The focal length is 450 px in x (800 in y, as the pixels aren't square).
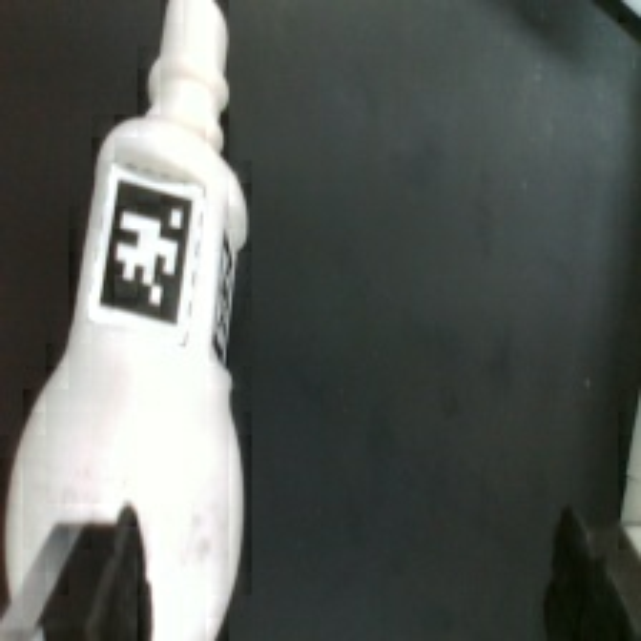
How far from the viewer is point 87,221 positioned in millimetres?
158

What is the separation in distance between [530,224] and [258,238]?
112mm

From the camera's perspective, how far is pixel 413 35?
183 mm

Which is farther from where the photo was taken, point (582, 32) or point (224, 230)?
point (582, 32)

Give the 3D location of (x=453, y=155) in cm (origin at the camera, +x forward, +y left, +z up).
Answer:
(18.4, -5.2, 3.6)

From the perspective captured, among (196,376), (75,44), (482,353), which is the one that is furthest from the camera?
(482,353)

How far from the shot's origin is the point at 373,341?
17.4 cm

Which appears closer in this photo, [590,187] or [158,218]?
[158,218]

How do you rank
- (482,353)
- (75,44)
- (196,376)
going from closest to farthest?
1. (196,376)
2. (75,44)
3. (482,353)

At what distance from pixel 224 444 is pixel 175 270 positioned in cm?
2.9

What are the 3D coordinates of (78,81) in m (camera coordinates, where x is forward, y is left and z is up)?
(0.159, 0.087, 0.046)

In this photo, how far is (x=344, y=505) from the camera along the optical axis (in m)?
0.17

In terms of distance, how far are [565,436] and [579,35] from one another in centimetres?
9.7

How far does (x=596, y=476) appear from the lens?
0.19 meters

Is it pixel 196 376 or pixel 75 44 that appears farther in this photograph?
pixel 75 44

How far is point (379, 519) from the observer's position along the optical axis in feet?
0.56

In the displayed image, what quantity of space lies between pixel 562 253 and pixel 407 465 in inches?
3.30

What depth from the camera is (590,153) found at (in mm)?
195

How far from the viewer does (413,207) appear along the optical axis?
0.589ft

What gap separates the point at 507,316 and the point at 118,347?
145 mm

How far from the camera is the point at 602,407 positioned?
0.19m

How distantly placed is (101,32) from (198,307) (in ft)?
0.27

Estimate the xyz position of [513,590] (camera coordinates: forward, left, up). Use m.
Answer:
(0.179, -0.074, -0.061)
